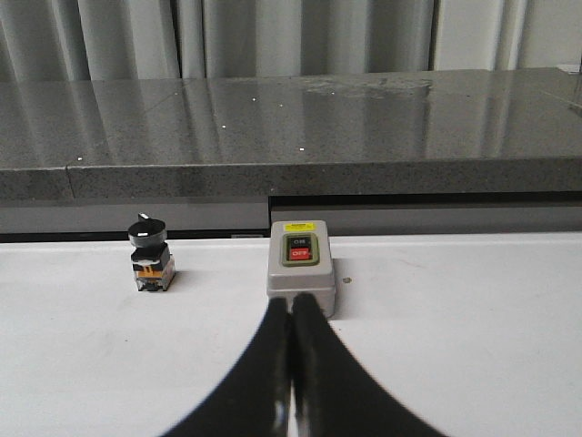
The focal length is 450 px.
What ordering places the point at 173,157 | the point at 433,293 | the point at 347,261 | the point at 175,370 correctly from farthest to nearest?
the point at 173,157 → the point at 347,261 → the point at 433,293 → the point at 175,370

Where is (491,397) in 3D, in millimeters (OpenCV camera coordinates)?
(142, 132, 316)

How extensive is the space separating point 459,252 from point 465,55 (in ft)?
2.290

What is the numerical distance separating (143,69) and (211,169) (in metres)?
0.687

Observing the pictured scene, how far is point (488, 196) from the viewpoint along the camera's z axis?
51.0cm

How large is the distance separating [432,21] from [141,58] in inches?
26.49

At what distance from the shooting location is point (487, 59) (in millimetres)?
1020

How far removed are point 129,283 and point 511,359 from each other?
354mm

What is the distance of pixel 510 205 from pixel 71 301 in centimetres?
47.7

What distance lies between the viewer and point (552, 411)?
30.3 cm

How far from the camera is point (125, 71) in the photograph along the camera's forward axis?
1.093 m

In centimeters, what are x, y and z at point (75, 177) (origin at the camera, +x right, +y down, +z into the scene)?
(-23.6, -3.4, 50.1)

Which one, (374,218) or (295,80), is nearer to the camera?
(374,218)

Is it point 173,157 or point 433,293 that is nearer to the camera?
point 433,293

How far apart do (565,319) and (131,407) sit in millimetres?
359

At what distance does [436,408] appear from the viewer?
0.310m

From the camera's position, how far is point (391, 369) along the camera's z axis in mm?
343

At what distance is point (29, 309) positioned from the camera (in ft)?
1.402

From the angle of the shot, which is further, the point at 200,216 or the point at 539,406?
the point at 200,216

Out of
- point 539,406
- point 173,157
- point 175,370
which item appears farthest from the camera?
point 173,157

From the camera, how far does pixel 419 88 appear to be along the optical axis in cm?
84.0

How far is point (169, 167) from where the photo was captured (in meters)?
0.494

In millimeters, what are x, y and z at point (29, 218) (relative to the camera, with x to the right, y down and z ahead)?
(-308, 12, 539)
